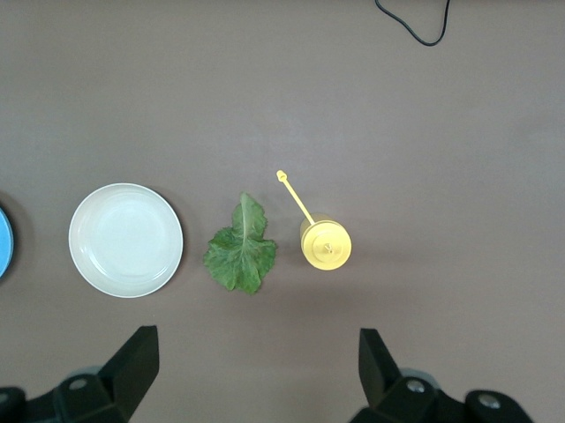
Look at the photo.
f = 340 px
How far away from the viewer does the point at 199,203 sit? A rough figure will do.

60 centimetres

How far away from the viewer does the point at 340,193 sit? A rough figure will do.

59 centimetres

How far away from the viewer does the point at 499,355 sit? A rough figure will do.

60 centimetres

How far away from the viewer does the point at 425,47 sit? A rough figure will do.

57 centimetres

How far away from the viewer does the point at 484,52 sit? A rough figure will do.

57 centimetres

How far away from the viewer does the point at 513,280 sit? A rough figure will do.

59 centimetres

